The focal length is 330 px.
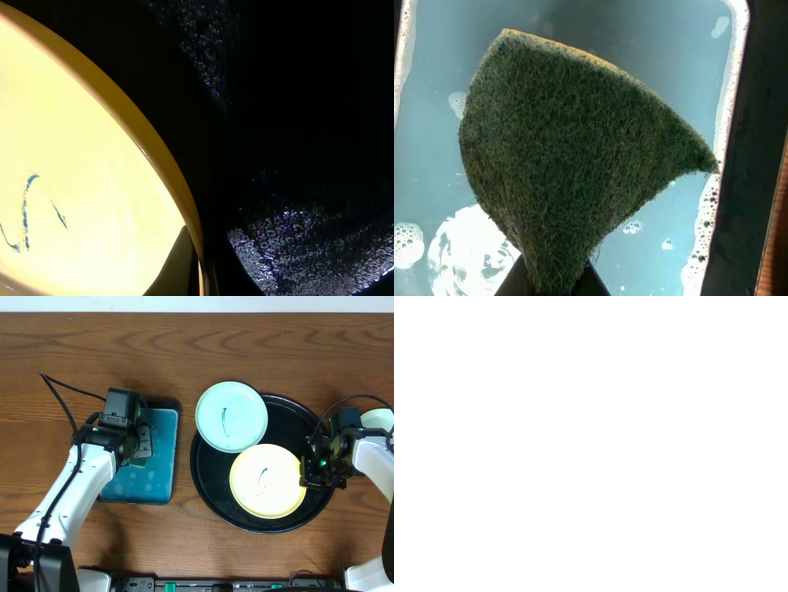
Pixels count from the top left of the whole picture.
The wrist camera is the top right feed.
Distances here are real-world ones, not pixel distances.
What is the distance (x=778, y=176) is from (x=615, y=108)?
0.102 m

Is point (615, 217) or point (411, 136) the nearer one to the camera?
point (615, 217)

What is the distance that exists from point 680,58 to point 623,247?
10.4 cm

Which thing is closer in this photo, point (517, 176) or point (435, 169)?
point (517, 176)

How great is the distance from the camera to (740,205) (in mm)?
165

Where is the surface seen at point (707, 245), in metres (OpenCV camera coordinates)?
(0.062, 0.052, 0.182)

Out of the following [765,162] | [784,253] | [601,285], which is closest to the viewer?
[601,285]

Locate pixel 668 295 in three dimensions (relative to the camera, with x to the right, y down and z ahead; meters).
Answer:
(0.042, 0.081, 0.182)

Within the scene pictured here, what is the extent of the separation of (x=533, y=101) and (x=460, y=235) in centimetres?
11.8

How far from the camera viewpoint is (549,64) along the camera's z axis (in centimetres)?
7.8

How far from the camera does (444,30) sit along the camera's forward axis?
15.8 centimetres

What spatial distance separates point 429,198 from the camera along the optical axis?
0.528ft

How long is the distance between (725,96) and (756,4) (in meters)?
0.046

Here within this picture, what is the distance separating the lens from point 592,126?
0.258 ft

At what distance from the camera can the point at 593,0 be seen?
16.9 cm

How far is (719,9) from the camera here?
0.584ft

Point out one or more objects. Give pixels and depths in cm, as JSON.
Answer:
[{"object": "green sponge", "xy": [570, 165], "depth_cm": 7.8}]

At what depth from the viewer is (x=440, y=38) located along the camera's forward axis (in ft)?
0.519
